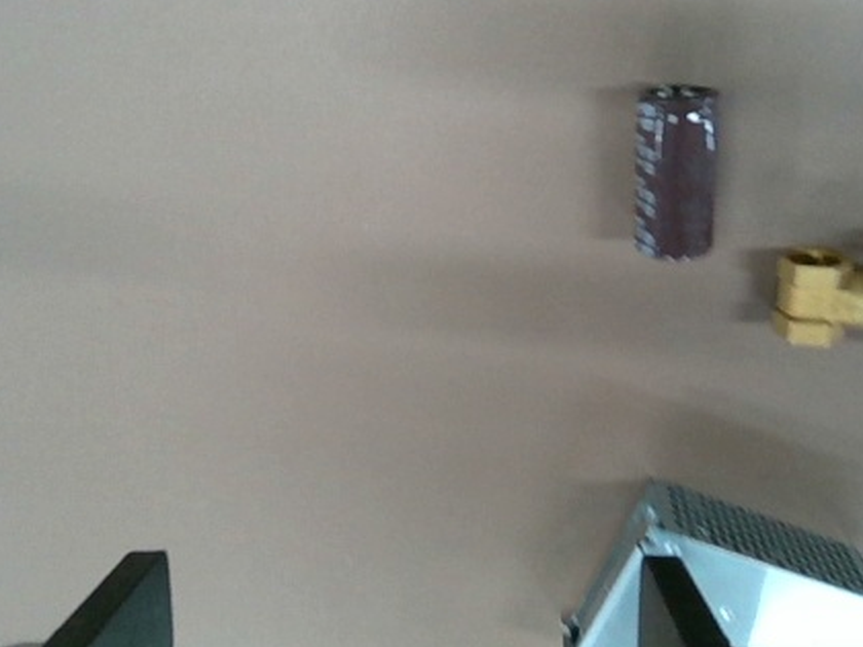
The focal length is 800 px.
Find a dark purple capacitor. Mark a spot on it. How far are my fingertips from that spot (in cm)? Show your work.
Where the fingertips would meet: at (404, 599), depth ≈ 16.4 cm
Dark purple capacitor: at (679, 113), depth ≈ 28.6 cm
Forward = object depth - fingertip depth = 28.6 - 16.4 = 12.2 cm
Right of the fingertips ≈ 9.1 cm
Down from the fingertips ≈ -12.9 cm
Total distance = √(forward² + right² + down²) = √(12.2² + 9.1² + (-12.9)²) = 20.0 cm
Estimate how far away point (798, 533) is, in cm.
37.5
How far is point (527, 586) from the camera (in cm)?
40.4
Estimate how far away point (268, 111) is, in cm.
32.0
